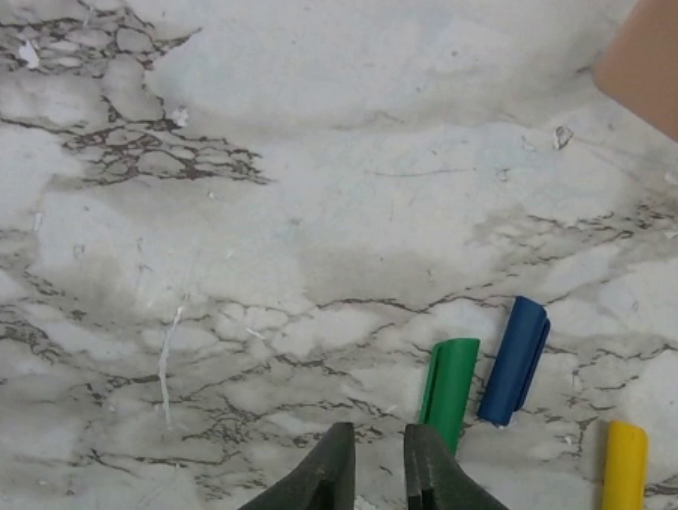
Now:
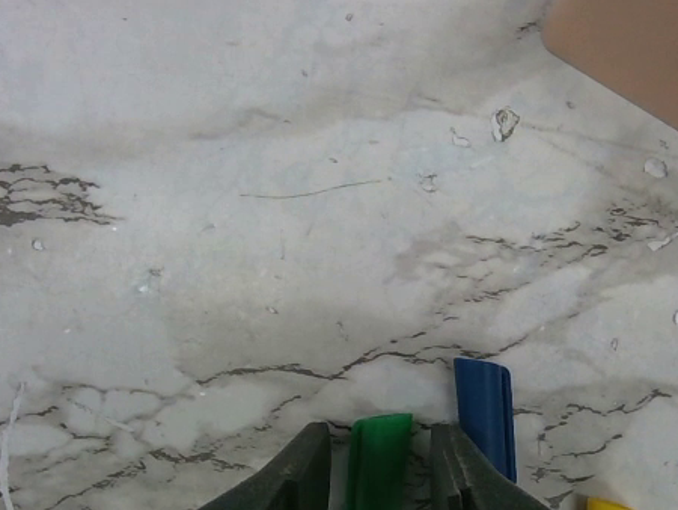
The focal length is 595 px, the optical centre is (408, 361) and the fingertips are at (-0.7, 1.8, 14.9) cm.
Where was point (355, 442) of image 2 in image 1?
[433, 360]
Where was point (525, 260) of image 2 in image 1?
[570, 237]
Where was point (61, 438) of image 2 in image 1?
[209, 339]
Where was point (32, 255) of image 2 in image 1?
[206, 202]
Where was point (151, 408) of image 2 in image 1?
[280, 322]
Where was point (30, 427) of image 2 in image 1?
[188, 329]
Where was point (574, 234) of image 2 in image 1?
[609, 221]
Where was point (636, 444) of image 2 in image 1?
[649, 385]
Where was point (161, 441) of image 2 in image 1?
[285, 348]
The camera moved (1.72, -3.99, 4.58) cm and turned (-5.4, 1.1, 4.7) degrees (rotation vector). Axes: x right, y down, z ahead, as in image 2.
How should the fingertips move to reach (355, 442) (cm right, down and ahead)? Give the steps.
Same point in image 1: (433, 360)
Lens distortion: small
Corrected for the turn = (433, 360) rotated by (5.4, -1.1, -4.7) degrees = (419, 302)
Shift in y = 302 - 442 = -140 px
Pixels from centre = 302 - 361 = -59 px
Depth = (focal length · move down - pixels from centre · move ahead) / shift = (595 · (-3.99) - (-59) · 4.58) / (-140) = (-2374.05 - (-270.22)) / (-140) = -2103.83 / (-140) = 15.0 cm
Right of the camera = (x - centre x) · depth / focal length = (355 - 408) · 15.0 / 595 = -1.3 cm
Down from the camera = (y - centre y) · depth / focal length = (442 - 361) · 15.0 / 595 = 2.0 cm
Offset = (right, down, depth) - fingertips = (-1.3, 2.0, 15.0) - (-0.7, 1.8, 14.9) = (-0.6, 0.2, 0.1) cm
Between the fingers? yes
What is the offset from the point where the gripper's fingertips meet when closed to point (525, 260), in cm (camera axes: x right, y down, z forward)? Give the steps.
Same point in image 1: (570, 237)
Lens distortion: small
Corrected for the turn = (570, 237) rotated by (5.4, -1.1, -4.7) degrees = (549, 165)
Shift in y = 165 - 260 = -95 px
Pixels from centre = 165 - 361 = -196 px
Depth = (focal length · move down - pixels from centre · move ahead) / shift = (595 · (-3.99) - (-196) · 4.58) / (-95) = (-2374.05 - (-897.68)) / (-95) = -1476.37 / (-95) = 15.5 cm
Right of the camera = (x - centre x) · depth / focal length = (525 - 408) · 15.5 / 595 = 3.0 cm
Down from the camera = (y - centre y) · depth / focal length = (260 - 361) · 15.5 / 595 = -2.6 cm
Offset = (right, down, depth) - fingertips = (3.0, -2.6, 15.5) - (-0.7, 1.8, 14.9) = (3.7, -4.4, 0.6) cm
Between the fingers? no
